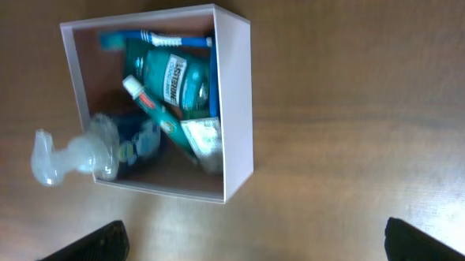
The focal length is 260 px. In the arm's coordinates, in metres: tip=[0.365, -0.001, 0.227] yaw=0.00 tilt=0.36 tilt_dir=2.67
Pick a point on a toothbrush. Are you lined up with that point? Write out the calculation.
Toothbrush: pixel (113, 39)
Spot straight below the gripper: (313, 121)
Error right in the picture ≈ -0.243 m
Error up in the picture ≈ 0.096 m
Picture right, in the arm's axes = (cos(yaw), sin(yaw)) = (cos(0.00), sin(0.00)) = (1.000, 0.000)
Picture up, in the arm's axes = (-sin(yaw), cos(yaw)) = (0.000, 1.000)
Move = error right × picture right + error up × picture up = -0.243 × (1.000, 0.000) + 0.096 × (0.000, 1.000) = (-0.243, 0.096) m
Target = tip + move = (0.365, -0.001) + (-0.243, 0.096) = (0.122, 0.095) m
Distance to move = √((-0.243)² + 0.096²) = 0.261 m
Lined up (within 0.02 m)? 0.261 ≥ 0.02, so no
